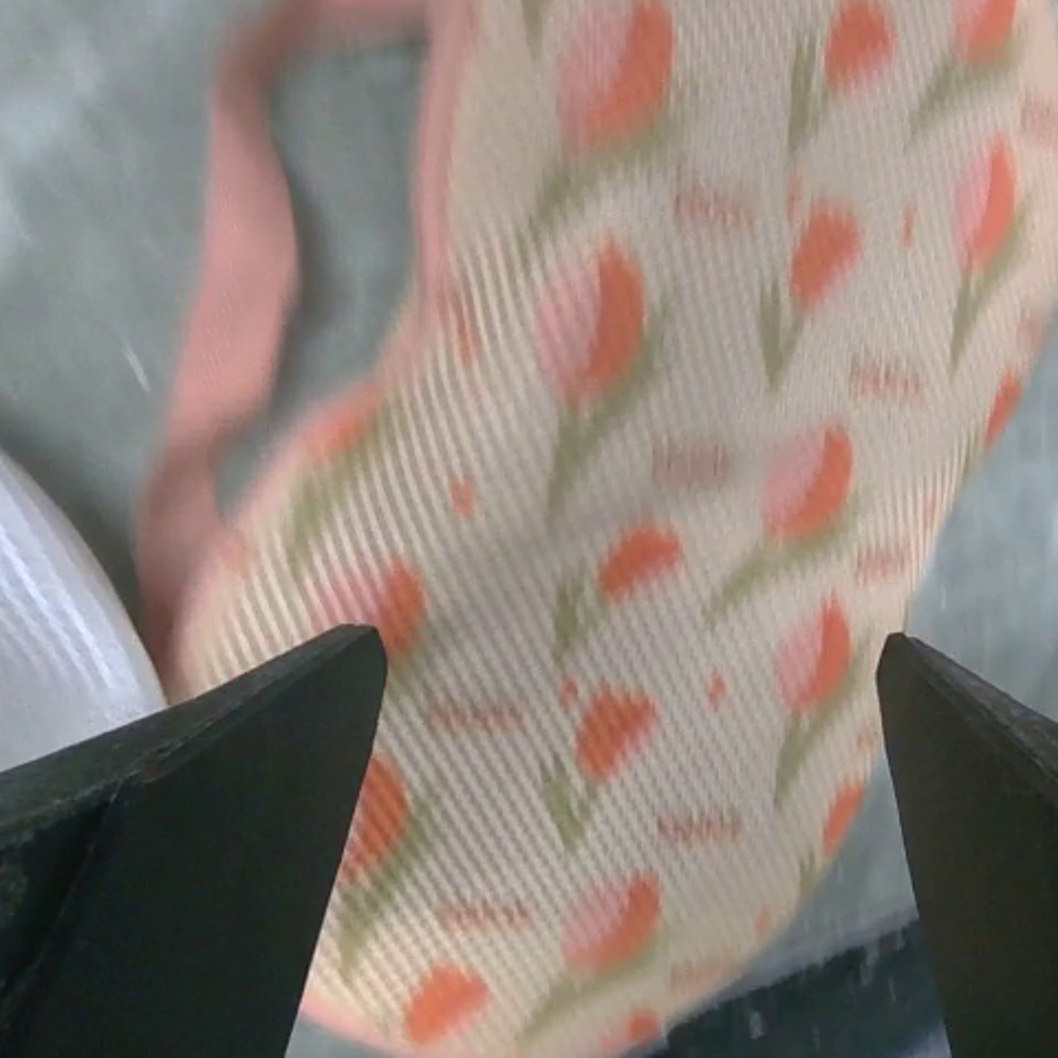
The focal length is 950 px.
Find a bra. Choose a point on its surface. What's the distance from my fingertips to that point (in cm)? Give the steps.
Where the fingertips would meet: pixel (628, 647), depth ≈ 14.9 cm
Bra: pixel (613, 497), depth ≈ 20.3 cm
Ahead = object depth − fingertip depth = 20.3 − 14.9 = 5.4 cm
Right of the fingertips ≈ -0.5 cm
Down from the fingertips ≈ -2.6 cm
Total distance = √(ahead² + right² + down²) = √(5.4² + (-0.5)² + (-2.6)²) = 6.0 cm
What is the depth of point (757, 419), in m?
0.212
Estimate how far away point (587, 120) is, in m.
0.183
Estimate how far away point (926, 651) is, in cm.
12.9
